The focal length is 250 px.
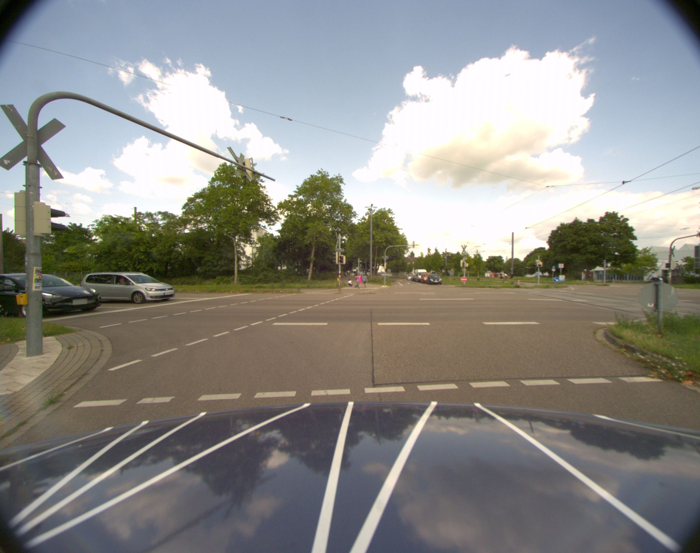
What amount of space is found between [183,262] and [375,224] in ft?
95.3

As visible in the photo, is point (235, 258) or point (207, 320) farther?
point (235, 258)

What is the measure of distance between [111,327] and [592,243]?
63.3m

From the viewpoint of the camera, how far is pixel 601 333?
20.4 feet

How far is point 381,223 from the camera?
42.8m

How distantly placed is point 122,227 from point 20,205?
34.7 meters

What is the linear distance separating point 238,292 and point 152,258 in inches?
870

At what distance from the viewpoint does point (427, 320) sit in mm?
8403

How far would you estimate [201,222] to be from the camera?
29.6 m

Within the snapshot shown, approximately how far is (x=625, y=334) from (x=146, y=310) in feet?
54.8

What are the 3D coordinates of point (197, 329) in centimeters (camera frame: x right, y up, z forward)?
(-462, -150, 736)

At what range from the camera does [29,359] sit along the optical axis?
4.61 meters

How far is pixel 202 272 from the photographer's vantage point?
31862 mm

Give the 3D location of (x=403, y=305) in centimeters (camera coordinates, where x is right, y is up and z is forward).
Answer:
(253, -129, 1206)

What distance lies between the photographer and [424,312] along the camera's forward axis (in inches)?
383

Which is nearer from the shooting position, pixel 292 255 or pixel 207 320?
pixel 207 320

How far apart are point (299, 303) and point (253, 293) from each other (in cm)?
650

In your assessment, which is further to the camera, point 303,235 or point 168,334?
point 303,235

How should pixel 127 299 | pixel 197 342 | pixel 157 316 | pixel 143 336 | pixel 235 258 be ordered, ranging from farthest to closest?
pixel 235 258 > pixel 127 299 > pixel 157 316 > pixel 143 336 > pixel 197 342

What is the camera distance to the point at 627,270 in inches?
2776

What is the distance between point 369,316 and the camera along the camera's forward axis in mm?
9270

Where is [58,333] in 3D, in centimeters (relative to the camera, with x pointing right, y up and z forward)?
(-798, -147, 670)

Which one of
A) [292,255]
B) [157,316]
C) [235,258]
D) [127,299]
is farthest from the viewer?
[292,255]
